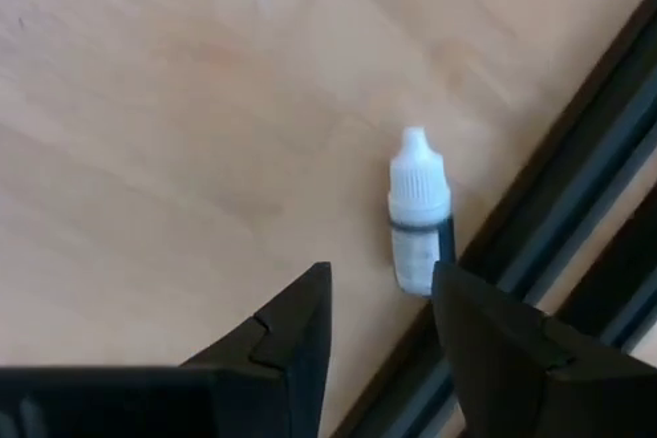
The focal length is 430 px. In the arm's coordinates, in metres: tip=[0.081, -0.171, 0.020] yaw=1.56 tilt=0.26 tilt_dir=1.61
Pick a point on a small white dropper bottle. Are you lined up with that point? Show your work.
Small white dropper bottle: at (418, 217)
Going straight down, the gripper lands at: (348, 233)
Gap right in the image ~ 0.017 m
Gap up in the image ~ 0.008 m
Image right, in the arm's axes = (cos(yaw), sin(yaw)) = (cos(1.56), sin(1.56)) = (0.011, 1.000)
Image up, in the arm's axes = (-sin(yaw), cos(yaw)) = (-1.000, 0.011)
Move = gap right * image right + gap up * image up = 0.017 * (0.011, 1.000) + 0.008 * (-1.000, 0.011) = (-0.008, 0.017) m
Target = tip + move = (0.081, -0.171) + (-0.008, 0.017) = (0.073, -0.154) m
Length of the move = sqrt((-0.008)**2 + 0.017**2) = 0.019 m
Lined up (within 0.02 m)? 0.019 < 0.02, so yes
